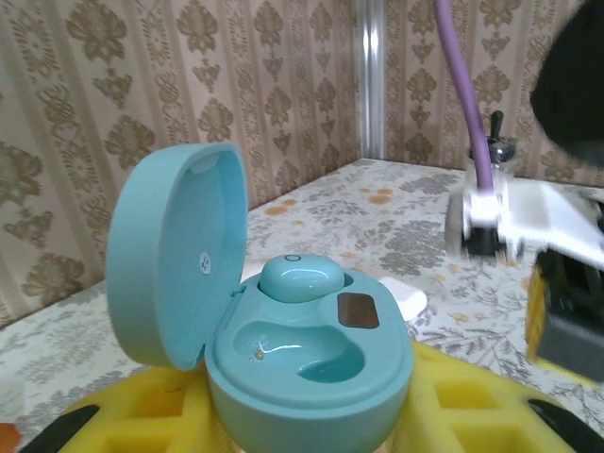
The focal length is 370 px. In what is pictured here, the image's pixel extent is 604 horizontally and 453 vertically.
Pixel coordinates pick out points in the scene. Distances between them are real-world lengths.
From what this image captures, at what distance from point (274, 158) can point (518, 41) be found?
484 millimetres

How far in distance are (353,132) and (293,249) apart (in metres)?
0.459

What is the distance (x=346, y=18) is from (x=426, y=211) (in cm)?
46.4

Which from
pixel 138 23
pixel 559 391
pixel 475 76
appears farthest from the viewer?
pixel 475 76

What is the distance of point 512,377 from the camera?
291 millimetres

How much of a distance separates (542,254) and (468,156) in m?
0.571

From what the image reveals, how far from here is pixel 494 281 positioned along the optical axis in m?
0.405

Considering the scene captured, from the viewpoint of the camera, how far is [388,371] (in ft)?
0.198

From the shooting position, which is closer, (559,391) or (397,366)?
(397,366)

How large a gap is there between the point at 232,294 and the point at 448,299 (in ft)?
1.133

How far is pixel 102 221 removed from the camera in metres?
0.480

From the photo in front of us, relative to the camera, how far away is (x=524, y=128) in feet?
2.273

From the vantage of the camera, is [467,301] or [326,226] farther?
[326,226]

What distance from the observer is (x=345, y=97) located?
0.819 metres

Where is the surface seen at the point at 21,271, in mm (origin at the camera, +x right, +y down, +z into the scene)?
(-331, 52, 424)

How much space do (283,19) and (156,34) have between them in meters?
0.248

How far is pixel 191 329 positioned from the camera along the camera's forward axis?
71 mm

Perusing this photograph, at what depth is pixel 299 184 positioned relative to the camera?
30.06 inches

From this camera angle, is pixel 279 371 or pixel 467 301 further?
pixel 467 301

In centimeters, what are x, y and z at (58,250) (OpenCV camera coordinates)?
(-30.4, 2.9, 44.9)

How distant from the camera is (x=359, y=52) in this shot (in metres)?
0.818

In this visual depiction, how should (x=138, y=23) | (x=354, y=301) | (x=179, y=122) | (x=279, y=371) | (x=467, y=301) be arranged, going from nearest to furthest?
(x=279, y=371)
(x=354, y=301)
(x=467, y=301)
(x=138, y=23)
(x=179, y=122)

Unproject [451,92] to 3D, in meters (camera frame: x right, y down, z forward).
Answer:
(0.302, -0.277, 0.755)
